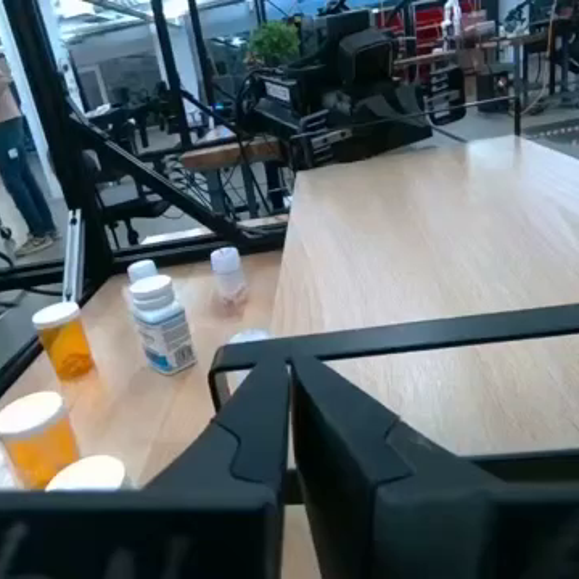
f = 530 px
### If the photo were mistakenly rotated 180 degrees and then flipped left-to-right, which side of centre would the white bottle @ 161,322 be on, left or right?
left

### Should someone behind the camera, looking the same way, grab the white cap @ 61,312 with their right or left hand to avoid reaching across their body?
left

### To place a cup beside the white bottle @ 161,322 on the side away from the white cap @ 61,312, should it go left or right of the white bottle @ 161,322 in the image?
right

